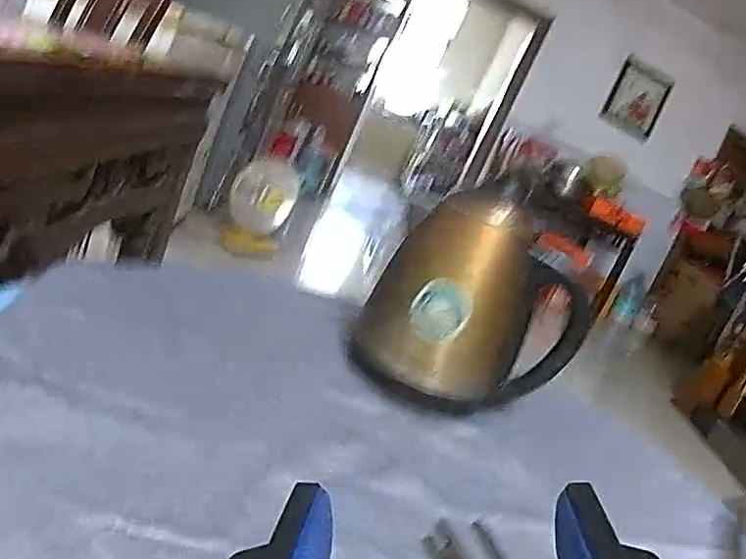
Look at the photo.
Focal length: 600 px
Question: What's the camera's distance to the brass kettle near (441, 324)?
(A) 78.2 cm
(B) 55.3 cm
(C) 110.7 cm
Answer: (B)

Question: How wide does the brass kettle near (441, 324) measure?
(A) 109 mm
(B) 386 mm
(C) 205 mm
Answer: (C)

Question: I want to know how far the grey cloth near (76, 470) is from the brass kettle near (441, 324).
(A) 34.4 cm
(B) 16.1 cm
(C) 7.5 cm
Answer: (A)

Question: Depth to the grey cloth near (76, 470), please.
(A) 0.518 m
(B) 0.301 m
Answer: (B)

